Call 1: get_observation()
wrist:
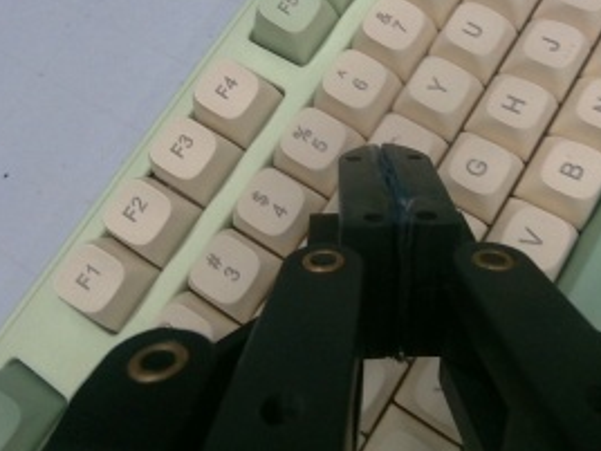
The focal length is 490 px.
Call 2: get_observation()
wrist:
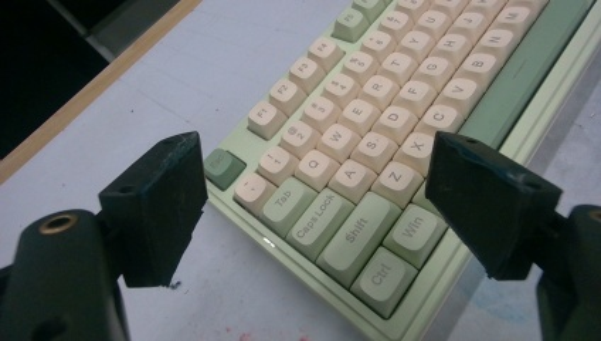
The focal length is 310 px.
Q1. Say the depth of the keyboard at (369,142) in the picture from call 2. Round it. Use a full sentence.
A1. The keyboard at (369,142) in the picture from call 2 is at a depth of 0.15 meters.

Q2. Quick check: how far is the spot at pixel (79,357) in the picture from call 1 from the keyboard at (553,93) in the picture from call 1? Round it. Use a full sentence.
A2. The spot at pixel (79,357) in the picture from call 1 and the keyboard at (553,93) in the picture from call 1 are 0.13 meters apart.

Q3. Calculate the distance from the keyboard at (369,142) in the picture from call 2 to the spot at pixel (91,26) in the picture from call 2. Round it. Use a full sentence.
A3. From the keyboard at (369,142) in the picture from call 2 to the spot at pixel (91,26) in the picture from call 2 it is 1.61 meters.

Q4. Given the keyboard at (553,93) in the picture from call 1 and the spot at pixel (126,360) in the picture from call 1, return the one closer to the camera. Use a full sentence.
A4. Of the two, the keyboard at (553,93) in the picture from call 1 and the spot at pixel (126,360) in the picture from call 1, the one nearest the camera is the spot at pixel (126,360) in the picture from call 1.

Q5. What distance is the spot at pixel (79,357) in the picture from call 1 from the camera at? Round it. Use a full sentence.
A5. The distance between the lens and the spot at pixel (79,357) in the picture from call 1 is 0.13 meters.

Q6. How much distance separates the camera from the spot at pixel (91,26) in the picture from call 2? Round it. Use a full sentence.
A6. Seen from the camera, the spot at pixel (91,26) in the picture from call 2 lies at a depth of 1.31 meters.

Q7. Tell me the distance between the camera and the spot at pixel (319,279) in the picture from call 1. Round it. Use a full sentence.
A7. The camera is separated from the spot at pixel (319,279) in the picture from call 1 by 0.07 meters.

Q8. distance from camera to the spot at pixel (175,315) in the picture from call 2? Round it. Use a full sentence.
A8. The z-distance from the camera to the spot at pixel (175,315) in the picture from call 2 is 0.17 meters.

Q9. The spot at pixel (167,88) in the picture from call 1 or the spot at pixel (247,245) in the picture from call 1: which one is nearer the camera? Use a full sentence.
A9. Of the spot at pixel (247,245) in the picture from call 1 and the spot at pixel (167,88) in the picture from call 1, the one nearer the lens is the spot at pixel (247,245) in the picture from call 1.

